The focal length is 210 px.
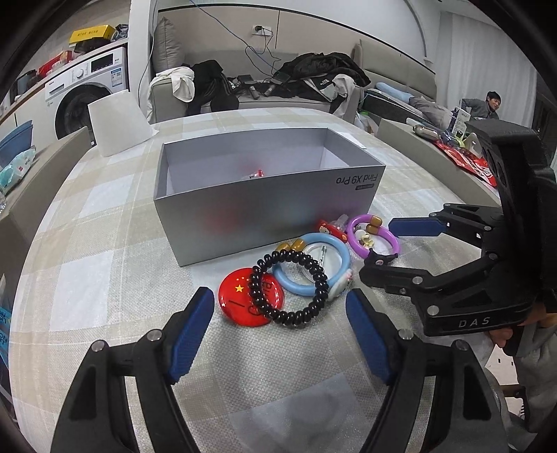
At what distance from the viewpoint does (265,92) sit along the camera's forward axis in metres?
1.083

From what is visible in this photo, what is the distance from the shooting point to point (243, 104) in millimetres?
1005

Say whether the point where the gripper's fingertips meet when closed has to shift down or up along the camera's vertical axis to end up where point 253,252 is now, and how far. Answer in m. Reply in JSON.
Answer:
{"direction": "up", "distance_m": 0.024}

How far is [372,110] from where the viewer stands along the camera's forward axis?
1.675 meters

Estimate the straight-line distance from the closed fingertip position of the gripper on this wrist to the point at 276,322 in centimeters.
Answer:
1.8

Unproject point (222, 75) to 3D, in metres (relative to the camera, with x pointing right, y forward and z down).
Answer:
(-0.363, 1.067, -1.059)

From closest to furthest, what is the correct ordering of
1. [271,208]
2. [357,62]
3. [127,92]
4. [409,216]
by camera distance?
[271,208], [409,216], [127,92], [357,62]

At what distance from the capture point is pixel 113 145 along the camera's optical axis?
0.946ft

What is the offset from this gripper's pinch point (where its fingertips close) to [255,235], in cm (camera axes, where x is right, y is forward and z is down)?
(-1.7, 2.9, -3.7)

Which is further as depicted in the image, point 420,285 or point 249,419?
point 420,285

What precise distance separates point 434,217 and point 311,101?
4.322 feet

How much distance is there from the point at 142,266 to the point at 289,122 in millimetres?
425

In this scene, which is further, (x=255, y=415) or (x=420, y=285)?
(x=420, y=285)

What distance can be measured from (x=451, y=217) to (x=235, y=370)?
0.206 meters

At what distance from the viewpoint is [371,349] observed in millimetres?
68

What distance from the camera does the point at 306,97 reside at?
3.915 feet

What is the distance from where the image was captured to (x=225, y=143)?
7.54 inches

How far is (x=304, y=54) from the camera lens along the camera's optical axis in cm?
136.3

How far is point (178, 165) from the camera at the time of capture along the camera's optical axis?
0.184 metres

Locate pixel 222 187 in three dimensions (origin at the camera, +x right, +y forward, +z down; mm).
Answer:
(-33, 120, -30)

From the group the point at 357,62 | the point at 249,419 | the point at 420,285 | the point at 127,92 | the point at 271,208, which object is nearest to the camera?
the point at 249,419

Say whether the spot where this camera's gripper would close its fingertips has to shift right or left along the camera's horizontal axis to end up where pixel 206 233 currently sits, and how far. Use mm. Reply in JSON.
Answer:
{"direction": "left", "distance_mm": 48}

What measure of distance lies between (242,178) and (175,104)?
99.4 cm

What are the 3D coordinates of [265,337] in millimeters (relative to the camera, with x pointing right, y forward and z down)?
(-8, 122, 61)

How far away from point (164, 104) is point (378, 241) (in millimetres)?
1144

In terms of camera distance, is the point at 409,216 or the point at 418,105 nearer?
the point at 409,216

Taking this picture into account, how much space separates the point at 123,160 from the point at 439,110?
2030 millimetres
